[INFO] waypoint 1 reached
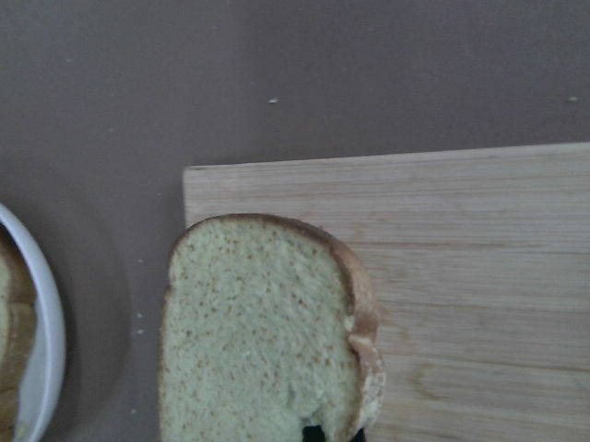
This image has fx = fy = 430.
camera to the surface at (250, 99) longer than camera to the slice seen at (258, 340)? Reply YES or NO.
YES
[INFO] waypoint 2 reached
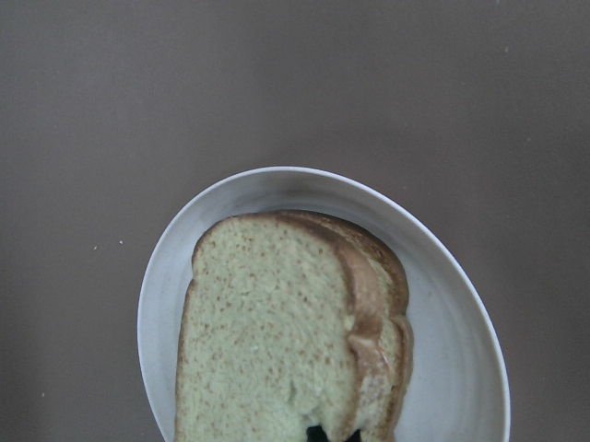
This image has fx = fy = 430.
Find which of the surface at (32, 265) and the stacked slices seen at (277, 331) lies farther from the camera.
the surface at (32, 265)
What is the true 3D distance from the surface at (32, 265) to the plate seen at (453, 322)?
0.330 m
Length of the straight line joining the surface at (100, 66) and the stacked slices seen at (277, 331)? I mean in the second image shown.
0.232 m
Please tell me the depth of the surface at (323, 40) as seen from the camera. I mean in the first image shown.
0.211 m
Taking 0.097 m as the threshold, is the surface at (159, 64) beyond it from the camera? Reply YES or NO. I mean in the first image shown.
YES
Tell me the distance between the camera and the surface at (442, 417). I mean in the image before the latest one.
0.180 m
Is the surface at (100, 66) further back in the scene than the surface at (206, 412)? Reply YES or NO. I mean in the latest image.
YES
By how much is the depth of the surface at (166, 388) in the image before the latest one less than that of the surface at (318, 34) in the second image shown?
0.040 m
